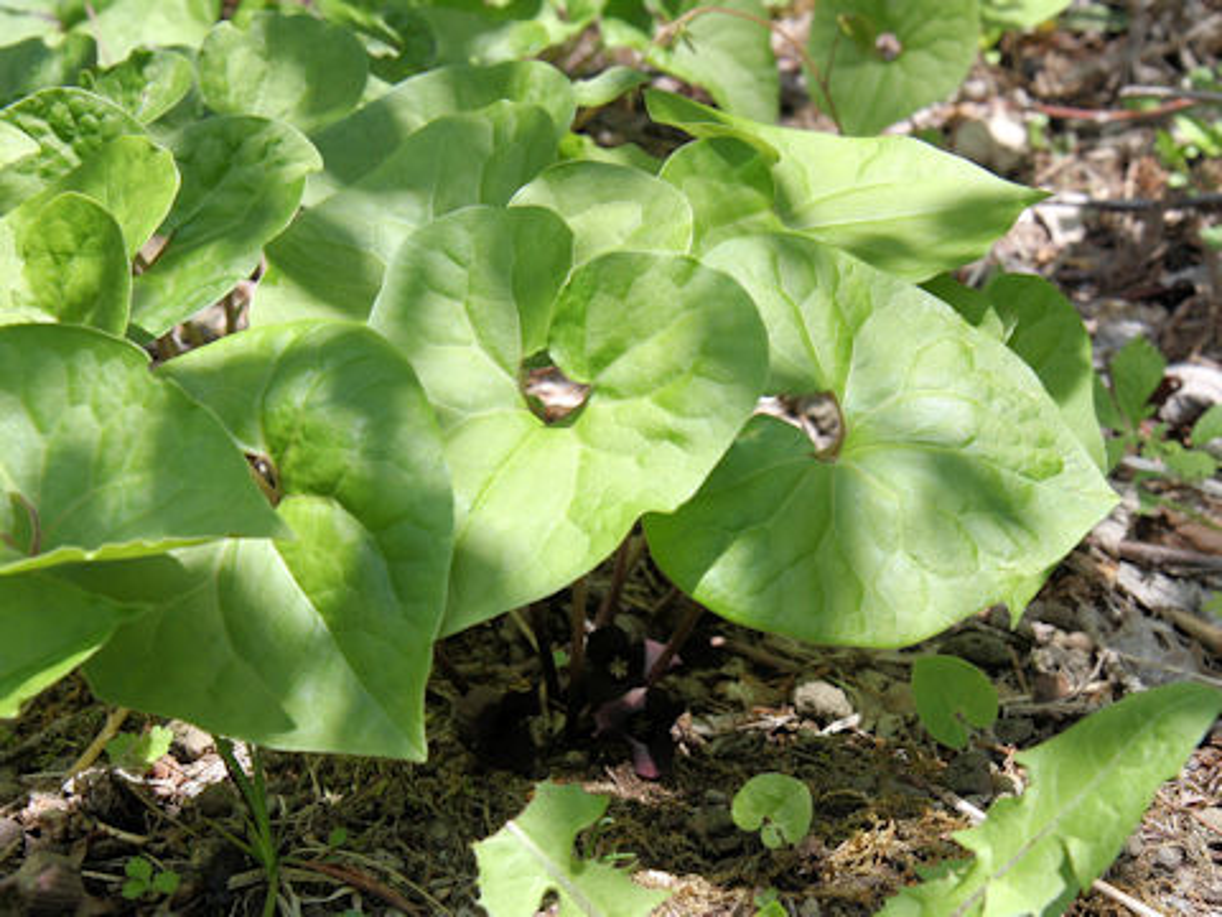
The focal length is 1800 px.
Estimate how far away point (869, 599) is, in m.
0.37
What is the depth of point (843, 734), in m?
0.44
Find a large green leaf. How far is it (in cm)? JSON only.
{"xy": [892, 475], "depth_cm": 38.4}
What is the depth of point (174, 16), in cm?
54.4
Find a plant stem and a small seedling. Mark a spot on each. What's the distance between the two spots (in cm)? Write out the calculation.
Plant stem: at (617, 582), depth ≈ 43.2 cm
Small seedling: at (953, 699), depth ≈ 41.8 cm
Gap in the image plane ≈ 8.2 cm
Depth gap = 43.2 - 41.8 = 1.4 cm
Straight-line distance = sqrt(gap in the image plane^2 + depth gap^2) = sqrt(8.2^2 + 1.4^2) = 8.3 cm
